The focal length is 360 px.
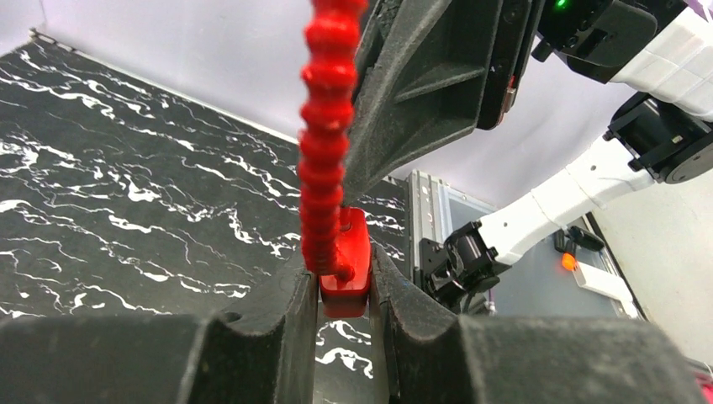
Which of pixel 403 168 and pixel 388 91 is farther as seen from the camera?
pixel 403 168

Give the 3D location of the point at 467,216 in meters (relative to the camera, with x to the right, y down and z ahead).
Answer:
(0.254, 0.024, 0.782)

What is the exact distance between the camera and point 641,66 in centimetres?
26.3

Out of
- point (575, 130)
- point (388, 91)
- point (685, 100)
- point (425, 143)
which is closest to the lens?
point (388, 91)

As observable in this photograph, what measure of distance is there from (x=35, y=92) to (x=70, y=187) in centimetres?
19.4

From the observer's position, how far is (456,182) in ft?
2.690

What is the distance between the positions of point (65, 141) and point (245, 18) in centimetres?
32.7

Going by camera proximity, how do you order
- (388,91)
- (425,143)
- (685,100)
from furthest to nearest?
1. (685,100)
2. (425,143)
3. (388,91)

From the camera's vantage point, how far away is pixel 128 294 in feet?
1.352

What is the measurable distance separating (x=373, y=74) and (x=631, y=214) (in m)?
2.938

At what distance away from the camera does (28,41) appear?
1.948 ft

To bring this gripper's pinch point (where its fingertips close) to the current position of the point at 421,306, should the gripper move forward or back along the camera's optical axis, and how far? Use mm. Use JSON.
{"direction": "back", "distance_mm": 68}

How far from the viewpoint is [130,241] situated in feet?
1.484

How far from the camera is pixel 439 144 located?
0.462ft

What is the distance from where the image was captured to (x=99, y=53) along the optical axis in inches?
26.08

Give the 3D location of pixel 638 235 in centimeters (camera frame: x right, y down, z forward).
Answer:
(184.7, 19.0, 229.7)

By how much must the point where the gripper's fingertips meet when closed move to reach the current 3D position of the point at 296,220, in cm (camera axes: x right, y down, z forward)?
(-8.4, 0.6, 43.5)

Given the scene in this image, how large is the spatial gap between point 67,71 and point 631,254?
2.891 m

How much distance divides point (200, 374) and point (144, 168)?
57.7 cm

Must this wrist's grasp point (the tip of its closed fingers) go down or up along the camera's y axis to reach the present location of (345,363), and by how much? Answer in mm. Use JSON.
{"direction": "down", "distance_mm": 185}

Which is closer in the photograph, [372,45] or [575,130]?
[372,45]

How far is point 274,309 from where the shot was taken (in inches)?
3.09

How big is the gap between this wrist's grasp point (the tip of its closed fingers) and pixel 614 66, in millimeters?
212

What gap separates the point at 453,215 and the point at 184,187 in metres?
0.518

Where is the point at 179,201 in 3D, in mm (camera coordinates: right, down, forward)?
(-244, -6, 519)

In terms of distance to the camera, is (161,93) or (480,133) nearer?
(161,93)

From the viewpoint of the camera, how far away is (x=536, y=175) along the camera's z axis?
2.558 ft
